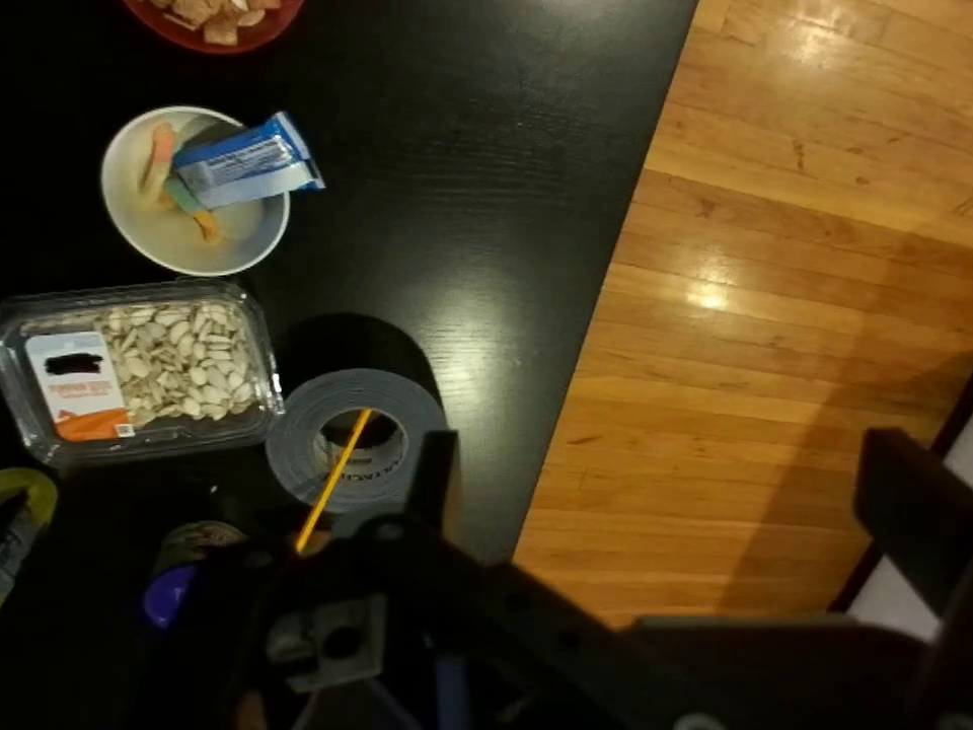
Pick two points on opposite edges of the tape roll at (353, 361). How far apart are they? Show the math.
Real span ≈ 13.3 cm
Edges: (285, 404), (444, 428)
Span in pixels = √((444 - 285)² + (428 - 404)²) = 161 px
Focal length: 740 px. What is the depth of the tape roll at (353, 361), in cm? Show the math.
Distance from the camera = focal length × real span / span in pixels = 740 × 13.3 / 161 = 61.1 cm
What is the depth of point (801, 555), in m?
2.086
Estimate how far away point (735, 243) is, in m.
1.538
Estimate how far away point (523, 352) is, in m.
0.680
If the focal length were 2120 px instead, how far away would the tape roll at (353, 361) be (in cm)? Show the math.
Distance from the camera = focal length × real span / span in pixels = 2120 × 13.3 / 161 = 175.1 cm
